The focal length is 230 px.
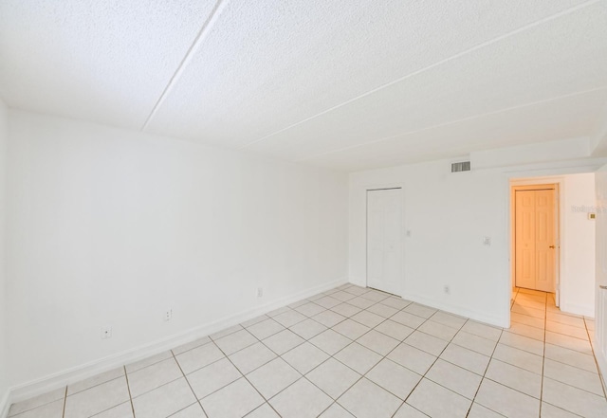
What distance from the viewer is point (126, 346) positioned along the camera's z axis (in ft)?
7.95

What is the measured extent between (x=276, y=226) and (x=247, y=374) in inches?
79.7

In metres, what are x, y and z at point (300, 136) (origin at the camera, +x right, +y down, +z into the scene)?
(-0.04, -0.81, 2.64)

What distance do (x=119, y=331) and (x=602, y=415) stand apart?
4.19 metres

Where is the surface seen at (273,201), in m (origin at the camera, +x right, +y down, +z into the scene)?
(-0.48, -0.12, 3.74)

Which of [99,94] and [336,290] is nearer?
[99,94]

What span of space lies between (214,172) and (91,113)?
129cm

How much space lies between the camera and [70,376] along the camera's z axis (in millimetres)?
2129

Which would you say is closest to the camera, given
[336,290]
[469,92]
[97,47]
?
[97,47]

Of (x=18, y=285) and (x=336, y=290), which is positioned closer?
(x=18, y=285)

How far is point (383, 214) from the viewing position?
451 centimetres

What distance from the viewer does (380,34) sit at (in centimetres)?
110

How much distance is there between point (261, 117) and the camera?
2.10 metres

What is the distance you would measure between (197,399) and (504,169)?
432 cm

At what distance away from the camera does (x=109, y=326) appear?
2.33 meters

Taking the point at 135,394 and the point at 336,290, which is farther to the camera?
the point at 336,290

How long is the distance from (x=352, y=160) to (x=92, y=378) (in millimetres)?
4011

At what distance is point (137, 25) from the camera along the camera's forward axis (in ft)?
3.44

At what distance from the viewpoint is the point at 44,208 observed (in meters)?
2.04

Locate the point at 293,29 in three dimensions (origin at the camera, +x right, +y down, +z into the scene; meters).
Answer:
(-0.05, -0.82, 1.08)

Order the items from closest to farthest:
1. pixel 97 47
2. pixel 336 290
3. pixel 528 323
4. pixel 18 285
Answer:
pixel 97 47
pixel 18 285
pixel 528 323
pixel 336 290

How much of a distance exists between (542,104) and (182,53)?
2.53m

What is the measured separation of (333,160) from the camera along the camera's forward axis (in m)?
3.85
